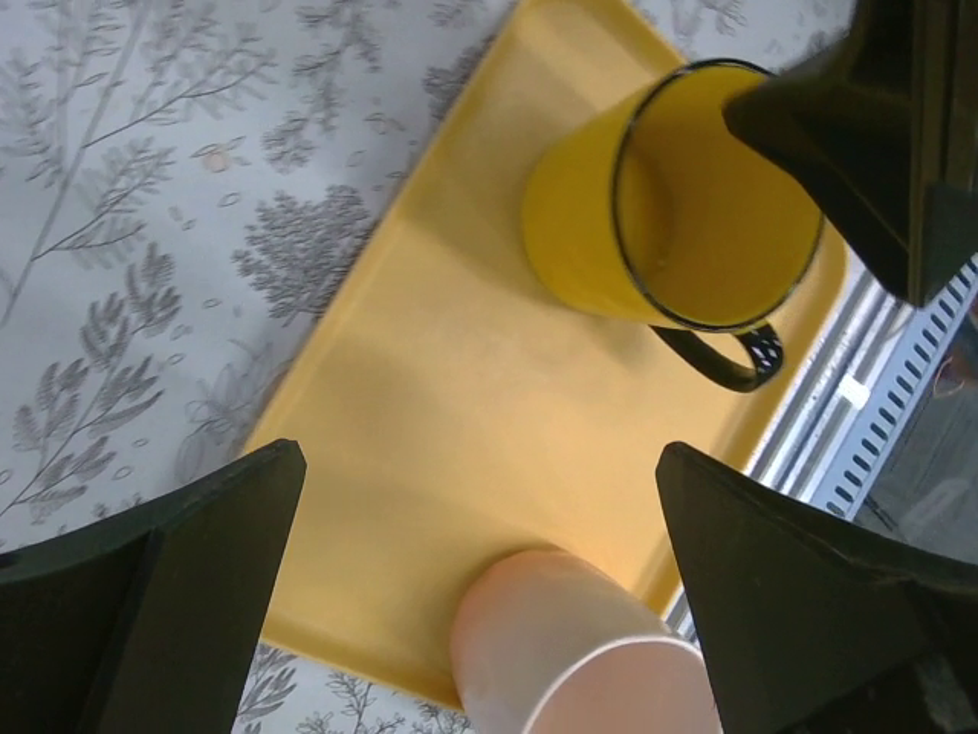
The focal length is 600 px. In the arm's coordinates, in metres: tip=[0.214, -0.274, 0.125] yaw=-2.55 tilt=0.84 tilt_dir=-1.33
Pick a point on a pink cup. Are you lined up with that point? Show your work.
Pink cup: pixel (558, 653)
Going straight down, the gripper lands at: (388, 395)
Error right in the picture ≈ 0.042 m
Error up in the picture ≈ -0.081 m
Picture right, in the arm's axes = (cos(yaw), sin(yaw)) = (cos(-2.55), sin(-2.55)) = (-0.830, -0.558)
Picture up, in the arm's axes = (-sin(yaw), cos(yaw)) = (0.558, -0.830)
Move = error right · picture right + error up · picture up = 0.042 · (-0.830, -0.558) + (-0.081) · (0.558, -0.830) = (-0.080, 0.044) m
Target = tip + move = (0.214, -0.274) + (-0.080, 0.044) = (0.134, -0.230) m
Distance to move = √((-0.080)² + 0.044²) = 0.091 m
Lined up (within 0.02 m)? 0.091 ≥ 0.02, so no
